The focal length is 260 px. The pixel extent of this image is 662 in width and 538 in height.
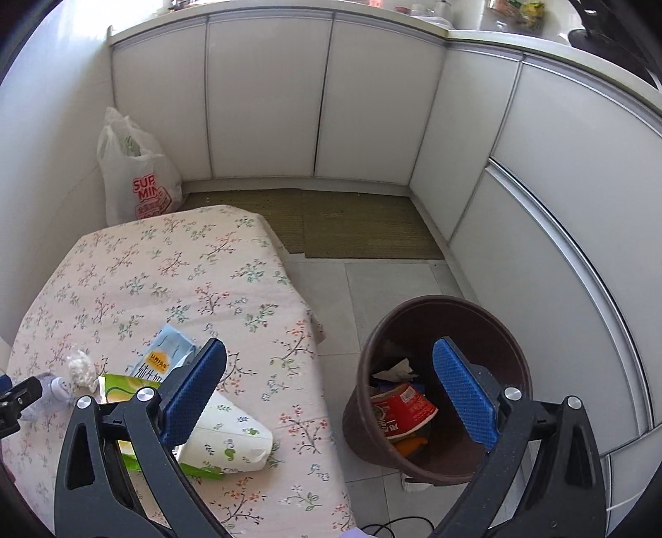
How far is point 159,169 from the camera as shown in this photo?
69.0cm

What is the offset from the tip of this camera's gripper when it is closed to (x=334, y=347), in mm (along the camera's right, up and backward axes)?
(6, -148, -463)

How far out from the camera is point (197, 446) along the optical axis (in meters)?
0.160

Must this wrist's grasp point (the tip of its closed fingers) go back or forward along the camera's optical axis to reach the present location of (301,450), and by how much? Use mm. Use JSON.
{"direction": "forward", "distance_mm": 90}

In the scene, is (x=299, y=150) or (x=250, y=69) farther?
(x=299, y=150)

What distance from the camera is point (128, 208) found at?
65.6cm

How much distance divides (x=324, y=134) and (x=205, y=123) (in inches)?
17.27

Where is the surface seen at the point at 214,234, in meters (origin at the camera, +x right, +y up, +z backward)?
(-0.213, 0.066, -0.430)

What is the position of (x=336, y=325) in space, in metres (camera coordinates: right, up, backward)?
(0.015, -0.140, -0.633)

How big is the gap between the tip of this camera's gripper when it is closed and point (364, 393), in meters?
0.151

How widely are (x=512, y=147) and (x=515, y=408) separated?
636 millimetres

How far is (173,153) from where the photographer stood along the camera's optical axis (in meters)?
0.774

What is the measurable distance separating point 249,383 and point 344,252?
600 mm

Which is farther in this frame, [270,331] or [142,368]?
[270,331]

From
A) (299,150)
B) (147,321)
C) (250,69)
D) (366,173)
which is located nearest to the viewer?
(147,321)

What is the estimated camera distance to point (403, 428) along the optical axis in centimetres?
38.2

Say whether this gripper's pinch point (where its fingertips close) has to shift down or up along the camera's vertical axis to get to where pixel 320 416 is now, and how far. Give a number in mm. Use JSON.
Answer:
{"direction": "down", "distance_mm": 128}

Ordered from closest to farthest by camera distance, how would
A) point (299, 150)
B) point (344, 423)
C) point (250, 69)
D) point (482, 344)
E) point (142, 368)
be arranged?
point (142, 368), point (482, 344), point (344, 423), point (250, 69), point (299, 150)

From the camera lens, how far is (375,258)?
816 mm

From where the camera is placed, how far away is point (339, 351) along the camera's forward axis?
0.587m

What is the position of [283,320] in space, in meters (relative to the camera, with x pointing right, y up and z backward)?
(-0.063, -0.067, -0.332)

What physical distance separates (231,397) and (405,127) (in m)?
0.981

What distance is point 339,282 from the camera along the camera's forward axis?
2.407ft

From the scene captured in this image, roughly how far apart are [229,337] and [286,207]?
71.8 cm

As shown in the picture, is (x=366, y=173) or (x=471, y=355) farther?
(x=366, y=173)

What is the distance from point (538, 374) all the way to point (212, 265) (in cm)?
67.1

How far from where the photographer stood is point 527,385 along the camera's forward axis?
253 millimetres
